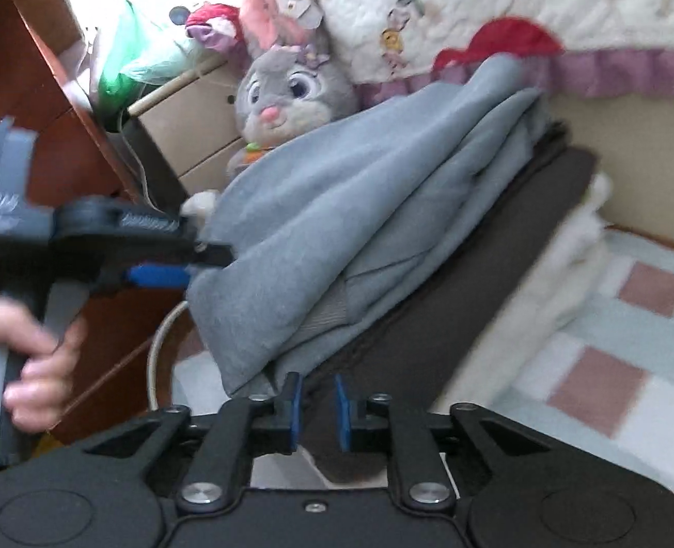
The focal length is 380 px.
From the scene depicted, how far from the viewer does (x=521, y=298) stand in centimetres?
25.1

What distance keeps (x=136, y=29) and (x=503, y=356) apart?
2.635ft

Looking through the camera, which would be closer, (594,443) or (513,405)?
(594,443)

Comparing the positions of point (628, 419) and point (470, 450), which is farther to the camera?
point (628, 419)

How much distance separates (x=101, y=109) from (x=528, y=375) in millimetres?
756

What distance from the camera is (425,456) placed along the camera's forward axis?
6.7cm

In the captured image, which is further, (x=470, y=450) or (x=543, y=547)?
(x=470, y=450)

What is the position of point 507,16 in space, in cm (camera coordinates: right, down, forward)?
(19.7, -29.2, 33.2)

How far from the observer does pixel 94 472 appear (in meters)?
0.052

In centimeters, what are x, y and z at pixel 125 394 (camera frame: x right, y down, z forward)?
(-34.7, 19.7, 54.4)

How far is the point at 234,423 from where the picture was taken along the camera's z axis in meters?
0.081

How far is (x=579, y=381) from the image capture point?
226 millimetres

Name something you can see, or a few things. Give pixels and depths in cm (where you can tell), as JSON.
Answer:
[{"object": "dark brown folded garment", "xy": [424, 329]}, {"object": "grey-blue garment", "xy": [347, 205]}, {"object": "checked bedsheet", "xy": [631, 350], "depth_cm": 21.6}, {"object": "cardboard box", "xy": [197, 127], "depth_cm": 65.4}]

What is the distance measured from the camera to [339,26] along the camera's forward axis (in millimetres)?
551

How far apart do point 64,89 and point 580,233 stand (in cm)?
62.7

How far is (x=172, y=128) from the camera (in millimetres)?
632

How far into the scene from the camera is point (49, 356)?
0.155m

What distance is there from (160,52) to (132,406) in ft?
2.093
